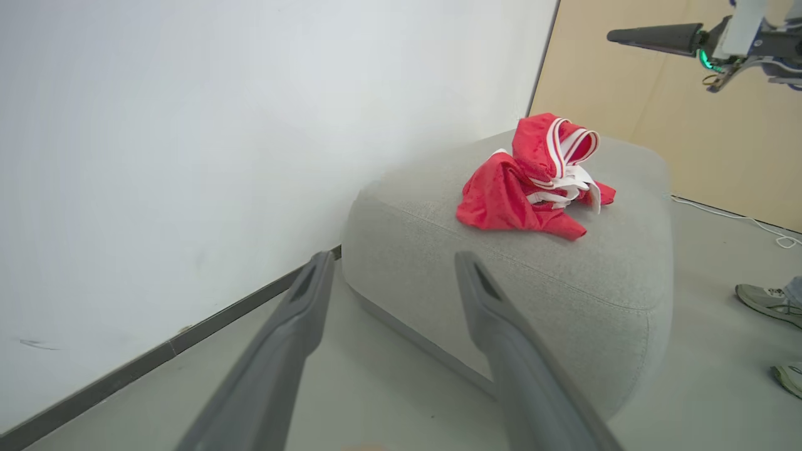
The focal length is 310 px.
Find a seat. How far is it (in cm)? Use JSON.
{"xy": [564, 282], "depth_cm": 38.7}
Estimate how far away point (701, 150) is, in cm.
130.0
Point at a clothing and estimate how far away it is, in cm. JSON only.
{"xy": [514, 194], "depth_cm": 41.5}
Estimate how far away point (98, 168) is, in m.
0.404
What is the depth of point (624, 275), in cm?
38.2
